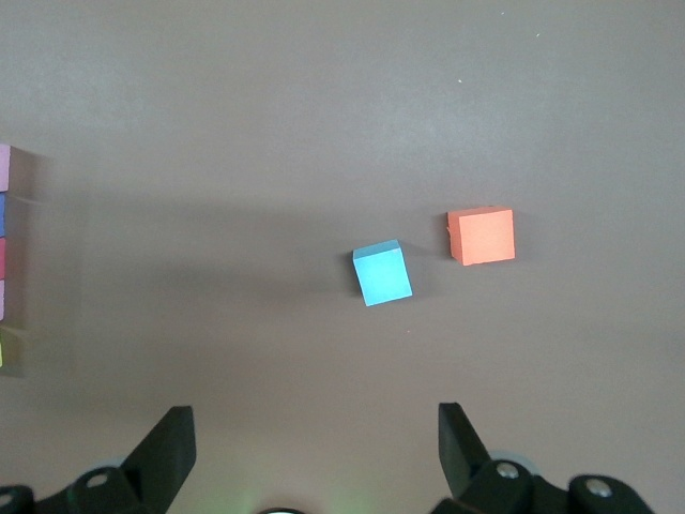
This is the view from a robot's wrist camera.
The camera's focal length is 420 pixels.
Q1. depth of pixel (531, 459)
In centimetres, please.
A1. 60.3

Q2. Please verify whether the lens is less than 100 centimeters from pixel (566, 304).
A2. Yes.

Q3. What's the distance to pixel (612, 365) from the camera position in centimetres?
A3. 56.6

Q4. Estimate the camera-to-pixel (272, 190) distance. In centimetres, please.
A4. 53.0

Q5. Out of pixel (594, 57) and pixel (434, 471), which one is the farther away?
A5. pixel (434, 471)

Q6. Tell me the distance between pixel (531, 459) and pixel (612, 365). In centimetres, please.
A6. 18.0

